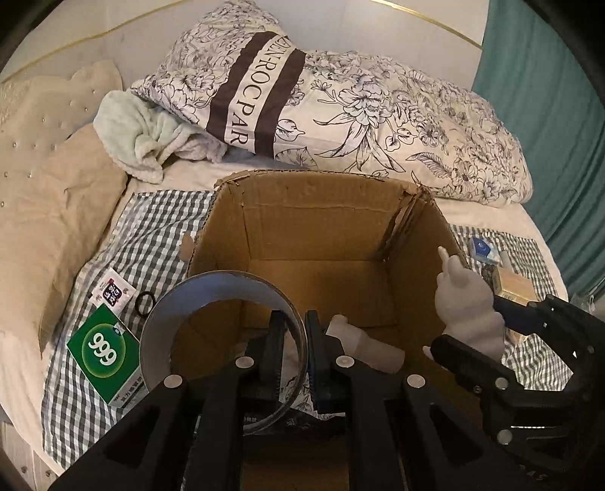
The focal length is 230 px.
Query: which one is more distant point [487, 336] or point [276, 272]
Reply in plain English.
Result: I think point [276, 272].
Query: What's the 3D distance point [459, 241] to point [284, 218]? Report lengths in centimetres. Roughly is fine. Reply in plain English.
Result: Straight line: 37 centimeters.
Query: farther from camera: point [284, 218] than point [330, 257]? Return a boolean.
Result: False
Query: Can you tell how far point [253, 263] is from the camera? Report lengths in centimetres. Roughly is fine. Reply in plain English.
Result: Close to 33 centimeters.
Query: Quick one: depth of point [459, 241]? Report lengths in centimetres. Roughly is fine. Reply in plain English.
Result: Depth: 39 centimeters.
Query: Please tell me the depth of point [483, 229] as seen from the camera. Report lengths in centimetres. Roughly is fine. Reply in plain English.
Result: It's 41 centimeters away.
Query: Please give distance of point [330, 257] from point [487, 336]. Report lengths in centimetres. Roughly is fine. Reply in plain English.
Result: It comes to 25 centimeters.
